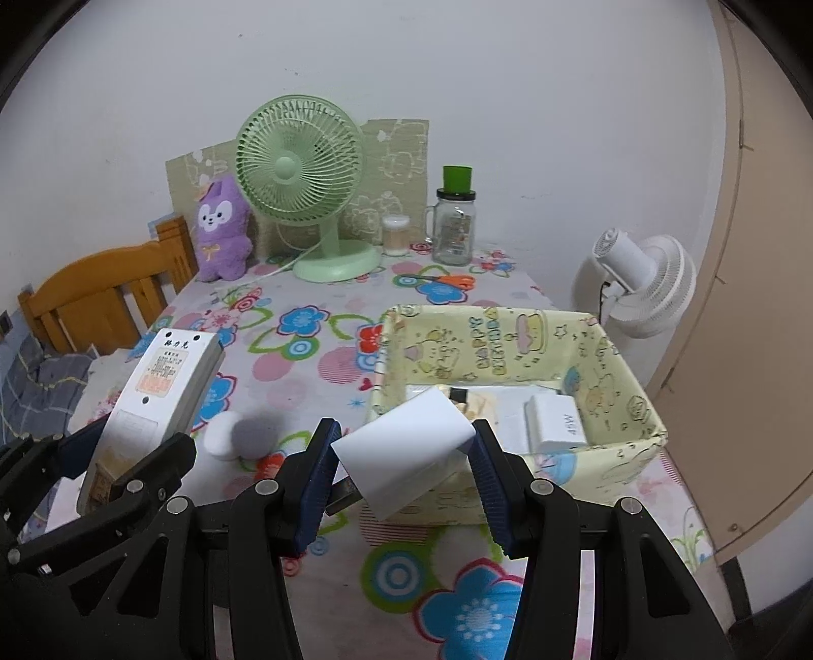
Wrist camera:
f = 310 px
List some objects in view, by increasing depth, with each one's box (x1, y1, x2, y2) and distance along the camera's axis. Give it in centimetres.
- white rectangular device: [332, 387, 475, 520], 10.0 cm
- white rectangular device: [77, 328, 224, 515], 11.5 cm
- white ball: [203, 410, 242, 461], 24.4 cm
- green desk fan: [235, 95, 381, 282], 35.9 cm
- orange scissors: [410, 275, 475, 291], 51.7 cm
- purple plush toy: [196, 174, 252, 282], 52.1 cm
- glass jar: [425, 189, 476, 266], 53.4 cm
- white fan: [593, 228, 696, 338], 54.6 cm
- glass jar: [382, 215, 411, 256], 58.1 cm

